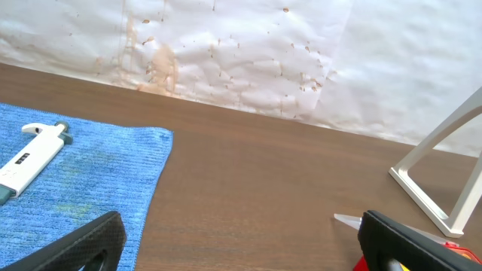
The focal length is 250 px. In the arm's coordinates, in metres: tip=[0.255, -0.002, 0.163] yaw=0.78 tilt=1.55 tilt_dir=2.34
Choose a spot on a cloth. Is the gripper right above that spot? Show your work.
Cloth: at (98, 180)
Where the gripper would land: below the image
Gap right in the image ~ -0.154 m
Gap up in the image ~ 0.170 m
Image right, in the arm's axes = (cos(yaw), sin(yaw)) = (cos(0.78), sin(0.78)) = (0.711, 0.703)
Image up, in the arm's axes = (-sin(yaw), cos(yaw)) = (-0.703, 0.711)
Move = gap right * image right + gap up * image up = -0.154 * (0.711, 0.703) + 0.170 * (-0.703, 0.711) = (-0.229, 0.013) m
Goal = tip + move = (0.255, -0.002) + (-0.229, 0.013) = (0.026, 0.011) m
Length of the move = sqrt((-0.229)**2 + 0.013**2) = 0.229 m
Lined up (within 0.02 m)? 0.229 >= 0.02, so no
